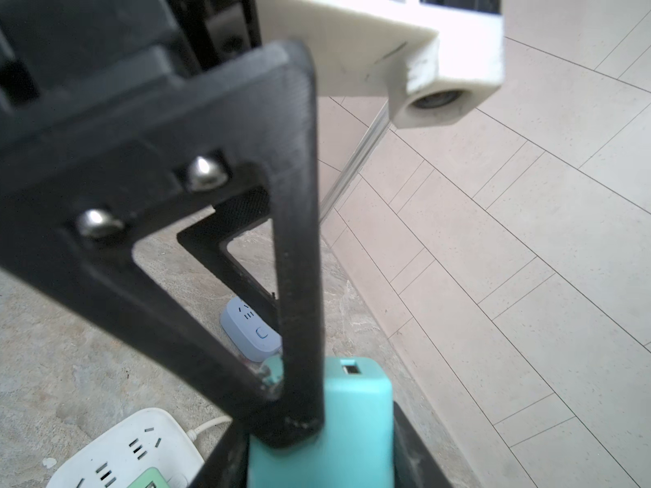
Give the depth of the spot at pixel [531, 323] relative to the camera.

50.3 centimetres

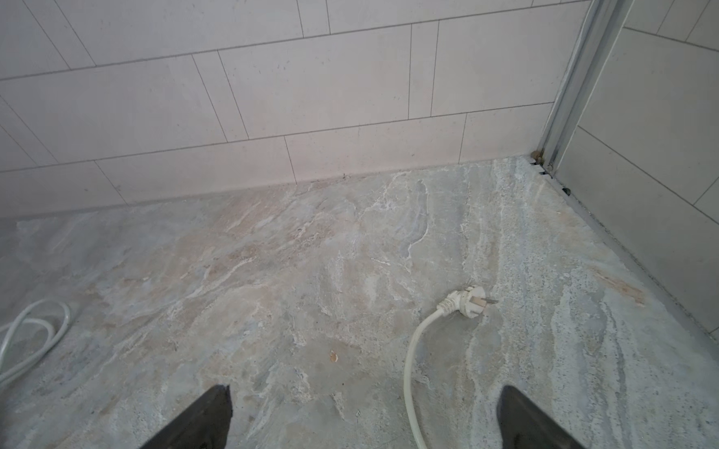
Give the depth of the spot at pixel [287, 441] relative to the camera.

21.9 centimetres

